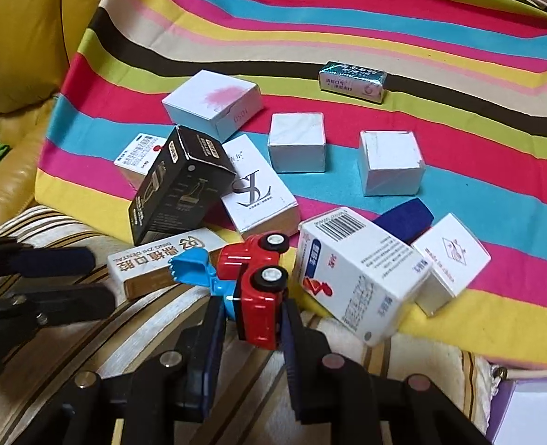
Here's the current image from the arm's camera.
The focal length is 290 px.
Prompt: In the actual world, the point at x=283, y=73 is how far from the point at x=123, y=364 (m)?
Response: 0.345 m

Prompt: Which of the point at x=61, y=366 and the point at x=273, y=162 is at the greater distance from the camera?
Response: the point at x=273, y=162

Prompt: I want to know how far the point at x=259, y=77 is from the point at x=236, y=444. (Unit: m)
Response: 0.361 m

Prompt: What distance separates the point at x=236, y=444 from the camera (m)?
Response: 0.084 m

Prompt: Estimate the camera's range to the point at x=259, y=77. (Unit: m)
Response: 0.329 m

Prompt: What's the camera's distance to the point at x=283, y=73 (m)?
Response: 0.327 m

Prompt: Can you tell if the point at x=123, y=364 is more than 0.24 m away from the camera? Answer yes or no.
Response: no

